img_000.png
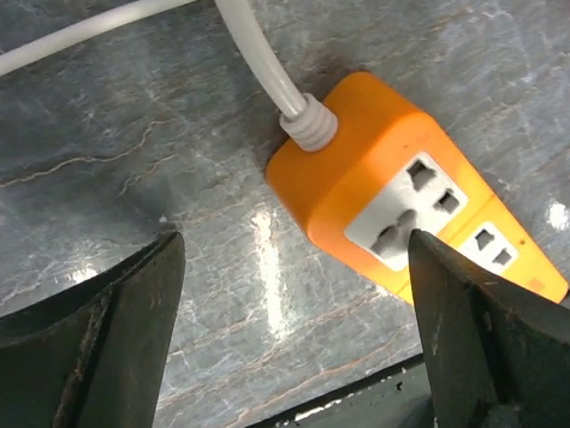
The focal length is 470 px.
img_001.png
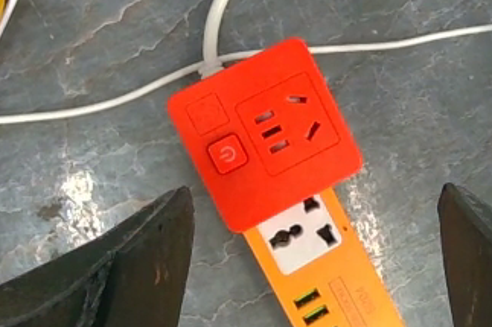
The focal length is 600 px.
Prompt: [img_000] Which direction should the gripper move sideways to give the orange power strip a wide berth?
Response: Left

